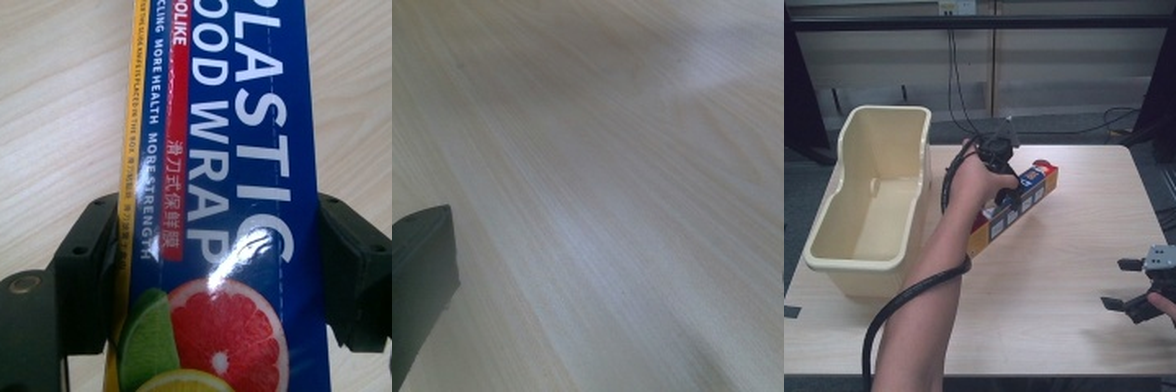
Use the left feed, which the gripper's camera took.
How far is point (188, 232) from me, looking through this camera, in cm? Depth: 8.7 cm.
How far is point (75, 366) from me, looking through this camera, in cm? Depth: 22.8 cm.
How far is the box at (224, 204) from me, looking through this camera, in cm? Depth: 9.0 cm.
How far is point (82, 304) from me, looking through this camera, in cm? Depth: 7.2 cm.
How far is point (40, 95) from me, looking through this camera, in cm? Depth: 21.4 cm.
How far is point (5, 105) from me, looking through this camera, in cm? Depth: 20.9 cm.
